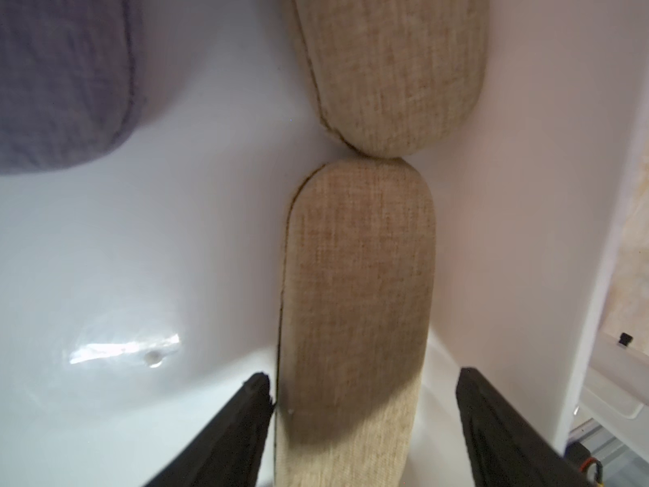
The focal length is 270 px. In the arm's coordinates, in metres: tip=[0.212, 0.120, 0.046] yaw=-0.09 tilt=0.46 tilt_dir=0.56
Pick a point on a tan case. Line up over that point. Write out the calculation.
Tan case: pixel (358, 274)
Where the gripper would land: (355, 383)
Gap right in the picture ≈ 0.000 m
Gap up in the picture ≈ 0.039 m
Picture right, in the arm's axes = (cos(yaw), sin(yaw)) = (cos(-0.09), sin(-0.09)) = (0.996, -0.090)
Picture up, in the arm's axes = (-sin(yaw), cos(yaw)) = (0.090, 0.996)
Move = gap right * picture right + gap up * picture up = 0.000 * (0.996, -0.090) + 0.039 * (0.090, 0.996) = (0.004, 0.039) m
New position = tip + move = (0.212, 0.120) + (0.004, 0.039) = (0.216, 0.159) m
Distance to move = sqrt(0.004^2 + 0.039^2) = 0.039 m
Lined up already (within 0.02 m)? 0.039 >= 0.02, so no
